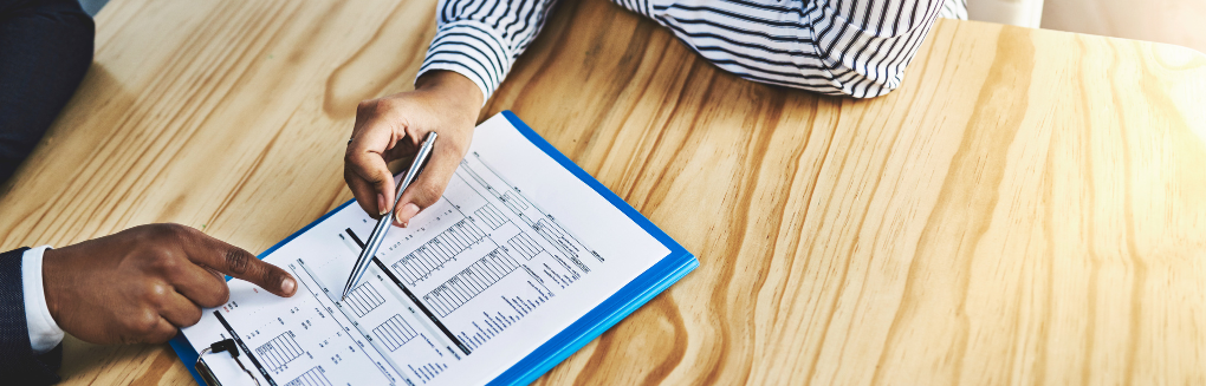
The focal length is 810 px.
<question>Along the viewing direction, how far away is the silver pen seen at x=387, y=217?</question>
<answer>Close to 55.8 centimetres.</answer>
